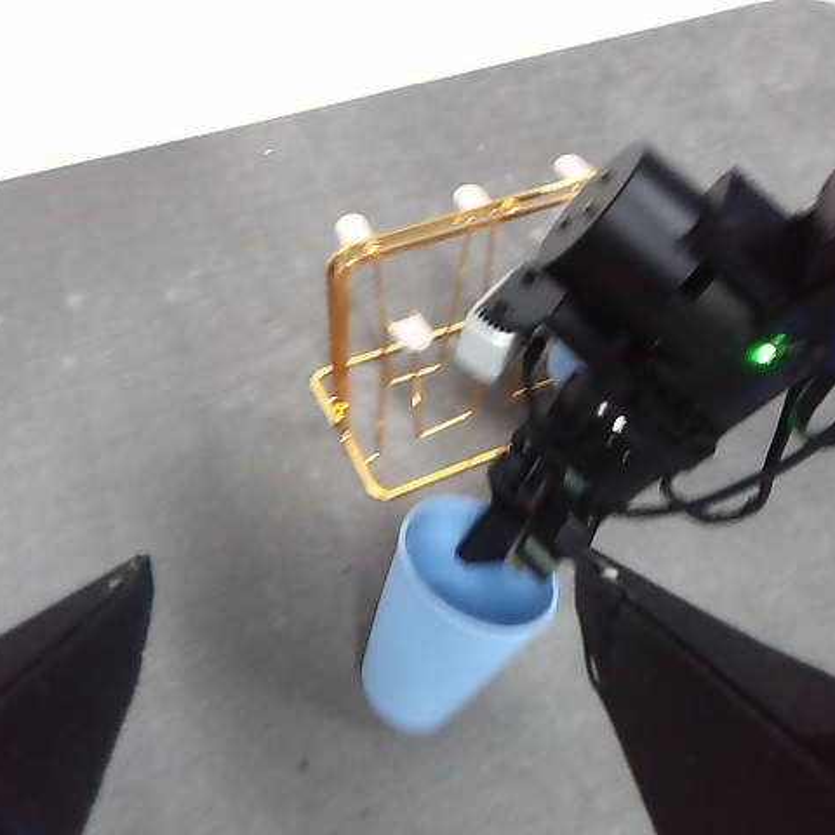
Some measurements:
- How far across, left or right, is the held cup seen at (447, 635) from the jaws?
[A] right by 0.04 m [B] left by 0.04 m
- A
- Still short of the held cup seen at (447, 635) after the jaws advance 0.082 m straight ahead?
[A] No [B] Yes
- B
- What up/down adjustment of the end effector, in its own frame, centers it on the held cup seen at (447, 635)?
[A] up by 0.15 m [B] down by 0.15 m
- B
